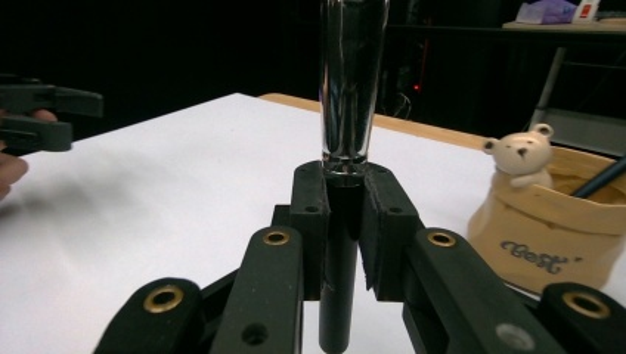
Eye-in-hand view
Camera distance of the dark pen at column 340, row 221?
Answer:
Looks like 0.099 m.
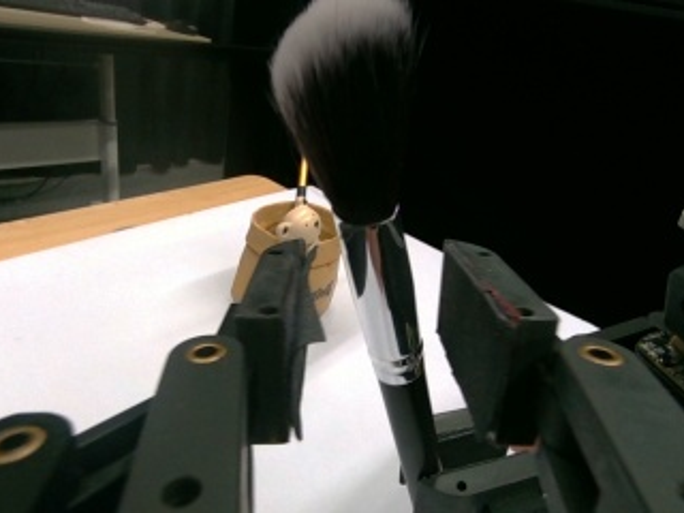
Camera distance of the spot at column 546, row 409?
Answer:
Looks like 0.076 m.
